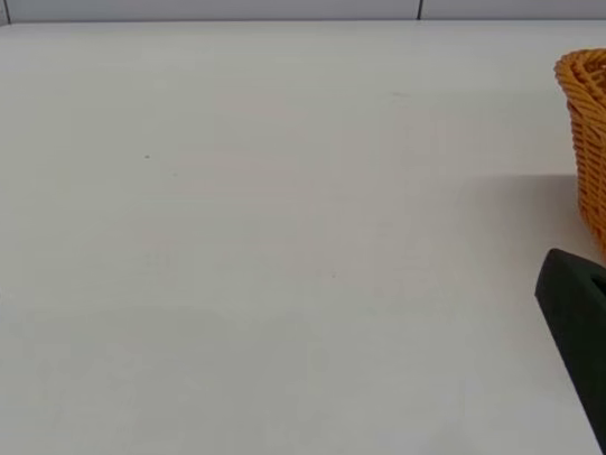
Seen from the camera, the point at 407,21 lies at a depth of 0.73 m.
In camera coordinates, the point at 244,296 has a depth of 0.41 m.
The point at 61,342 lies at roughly 0.37 m from the camera.
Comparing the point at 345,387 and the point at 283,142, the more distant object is the point at 283,142.
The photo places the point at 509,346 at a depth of 0.39 m.
